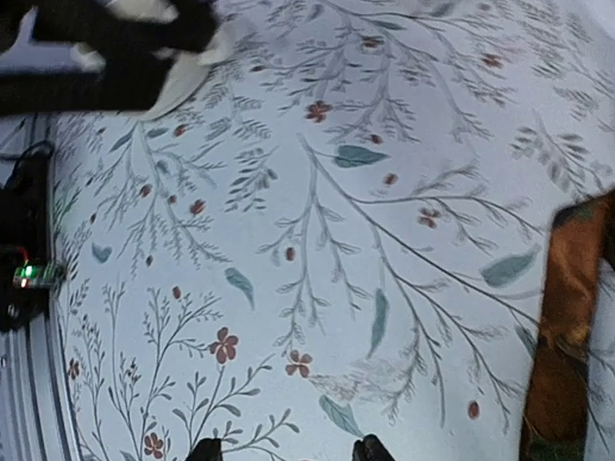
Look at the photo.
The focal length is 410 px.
[request] Tell me which of the surface at (312,380) and the surface at (562,320) sits nearer to the lens.
[reply] surface at (562,320)
[request] I'd like to know which is nearer the camera: the surface at (4,421) or the surface at (512,333).
[reply] surface at (512,333)
[request] How far from the camera would you say the surface at (320,442) is, in inches?
[reply] 7
[request] does the camera sit more than 20 in from the surface at (325,139)
Return a boolean.
[reply] False
